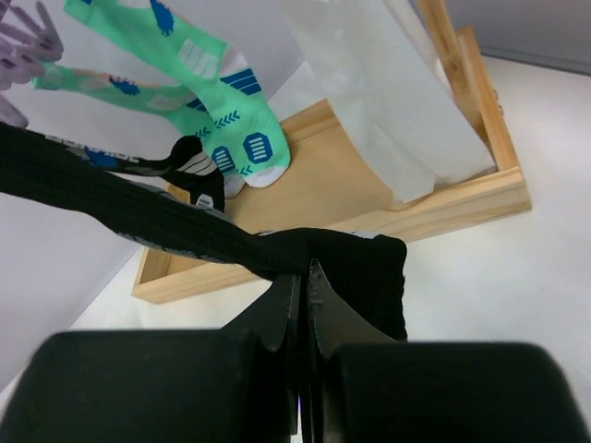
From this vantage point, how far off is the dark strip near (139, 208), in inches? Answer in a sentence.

The dark strip near (139, 208) appears at a camera distance of 5.9 inches.

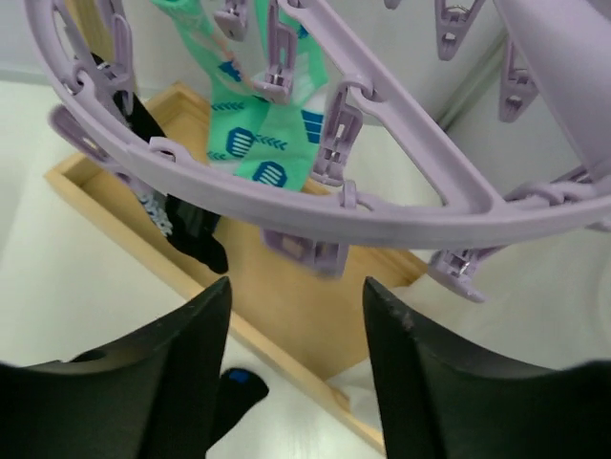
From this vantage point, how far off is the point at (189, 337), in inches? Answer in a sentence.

The point at (189, 337) appears at a camera distance of 3.7 inches.

